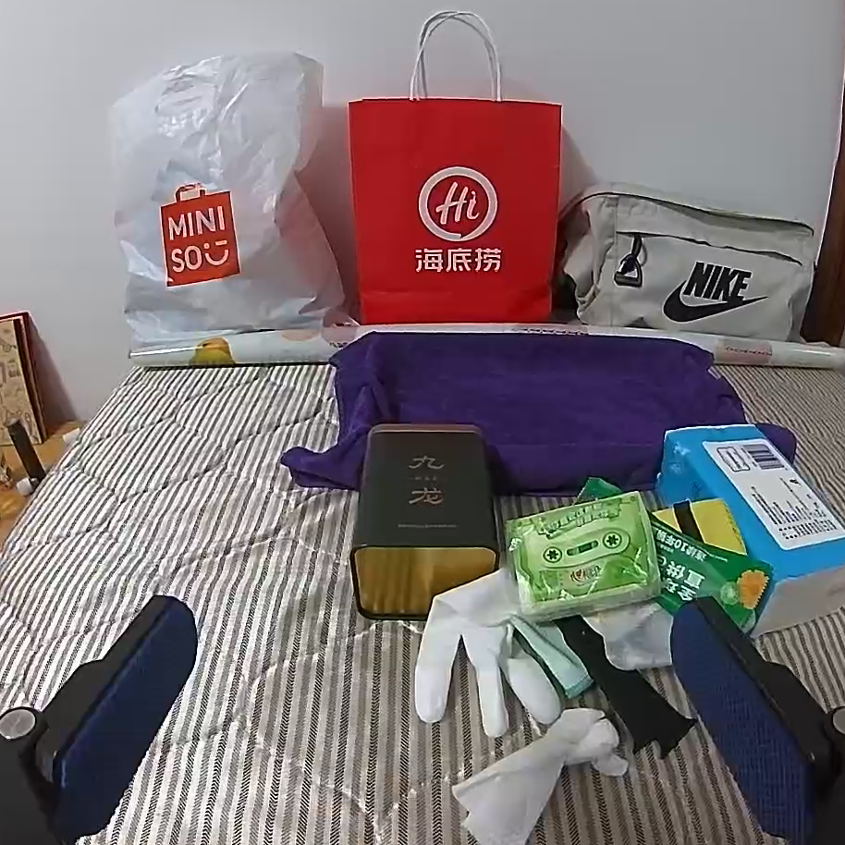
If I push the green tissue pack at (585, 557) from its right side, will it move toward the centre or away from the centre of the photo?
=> Toward the centre.
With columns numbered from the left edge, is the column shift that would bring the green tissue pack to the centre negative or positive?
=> Negative.
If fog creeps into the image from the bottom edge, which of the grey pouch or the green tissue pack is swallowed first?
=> The green tissue pack.
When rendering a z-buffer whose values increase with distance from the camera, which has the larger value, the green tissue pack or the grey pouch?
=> The grey pouch.
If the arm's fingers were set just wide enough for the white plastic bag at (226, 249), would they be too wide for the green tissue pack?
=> Yes.
